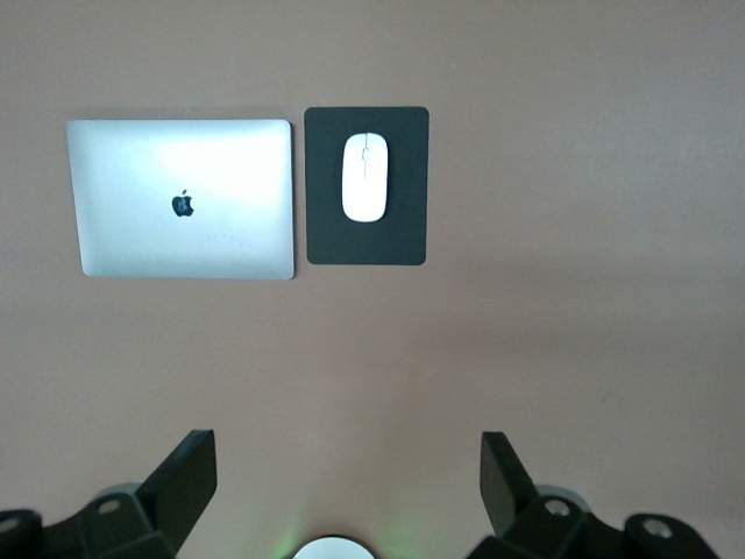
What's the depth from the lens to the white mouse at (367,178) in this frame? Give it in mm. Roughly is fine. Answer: 589
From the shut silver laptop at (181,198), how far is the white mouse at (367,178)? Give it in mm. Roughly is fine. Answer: 255
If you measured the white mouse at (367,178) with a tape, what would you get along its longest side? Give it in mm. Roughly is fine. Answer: 114
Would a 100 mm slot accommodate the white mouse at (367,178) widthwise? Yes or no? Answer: Yes.
